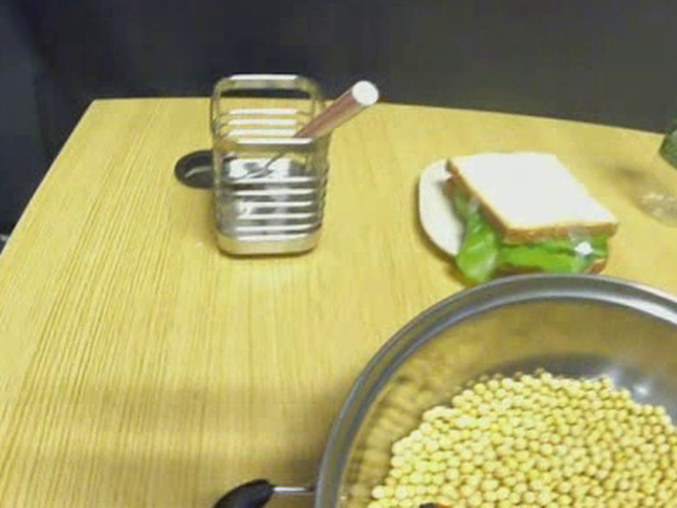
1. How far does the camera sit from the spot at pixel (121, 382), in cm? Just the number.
27.3
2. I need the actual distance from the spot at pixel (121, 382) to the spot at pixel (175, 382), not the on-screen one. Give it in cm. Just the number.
3.0
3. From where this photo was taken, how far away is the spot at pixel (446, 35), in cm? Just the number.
56.8
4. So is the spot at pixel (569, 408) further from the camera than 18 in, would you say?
No.
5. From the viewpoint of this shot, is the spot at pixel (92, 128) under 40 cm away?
No.
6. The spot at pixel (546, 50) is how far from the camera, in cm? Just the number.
57.9
